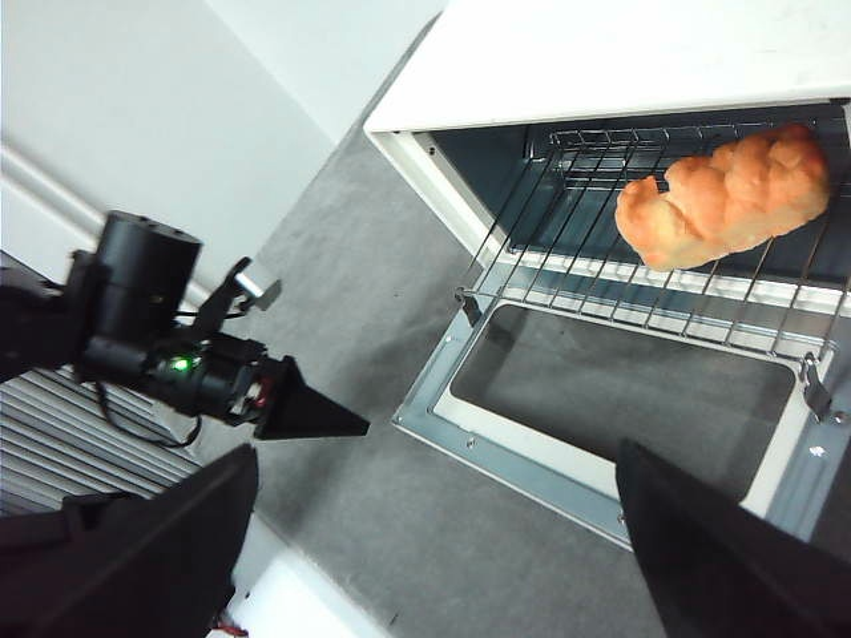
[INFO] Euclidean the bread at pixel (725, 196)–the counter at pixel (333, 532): 0.392 metres
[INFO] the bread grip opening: 0.054 metres
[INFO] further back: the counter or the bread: The counter
